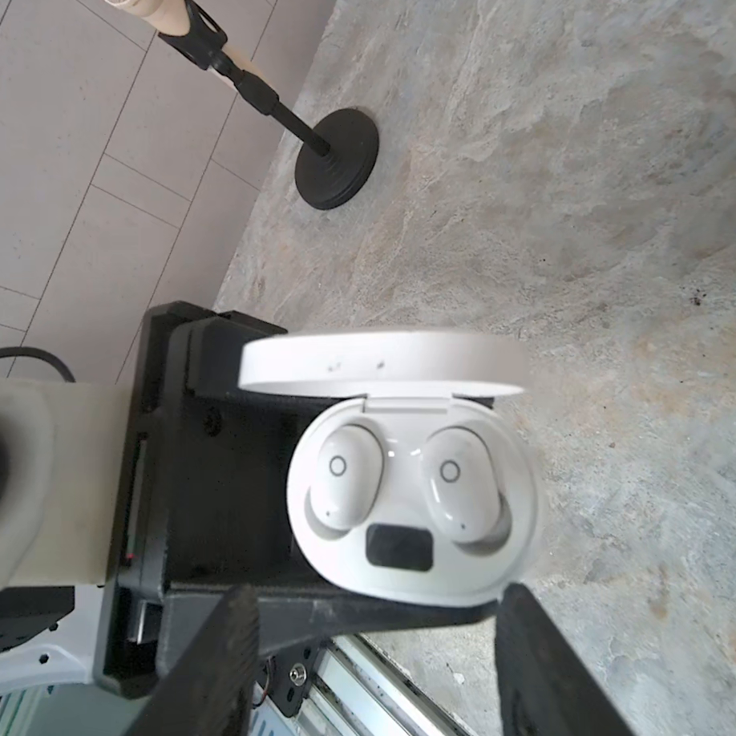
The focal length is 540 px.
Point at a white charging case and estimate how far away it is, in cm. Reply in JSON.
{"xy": [402, 376], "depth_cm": 9.8}
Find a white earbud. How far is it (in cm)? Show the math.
Position in the image: (349, 469)
Edge pixels: (314, 467), (377, 487)
Span in pixels = √((377 - 314)² + (487 - 467)²) = 66 px
Real span ≈ 1.4 cm
Depth = focal length · real span / span in pixels = 540 · 1.4 / 66 = 11.5 cm
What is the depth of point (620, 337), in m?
0.393
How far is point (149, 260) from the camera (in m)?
0.710
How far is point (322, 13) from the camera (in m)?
0.797
